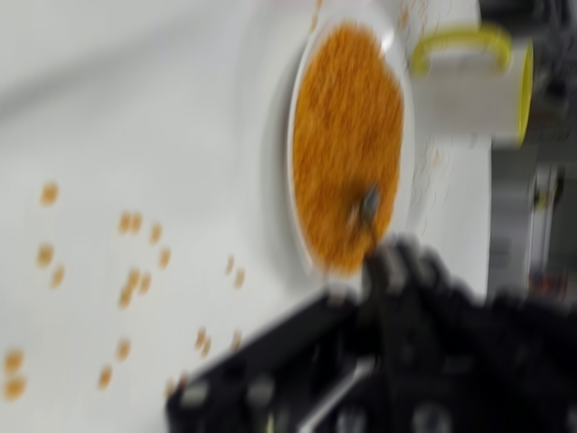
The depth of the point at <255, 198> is 20.2 cm.
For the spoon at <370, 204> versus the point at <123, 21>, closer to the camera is the point at <123, 21>.
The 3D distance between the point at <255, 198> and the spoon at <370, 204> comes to 10.1 cm.
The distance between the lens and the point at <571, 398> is 7.3 cm.
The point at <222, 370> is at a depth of 9.2 cm.
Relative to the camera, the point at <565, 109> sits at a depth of 147.4 cm.
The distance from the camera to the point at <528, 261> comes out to 231.2 cm.
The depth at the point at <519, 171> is 214.3 cm.
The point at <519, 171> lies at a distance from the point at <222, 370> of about 242.5 cm.
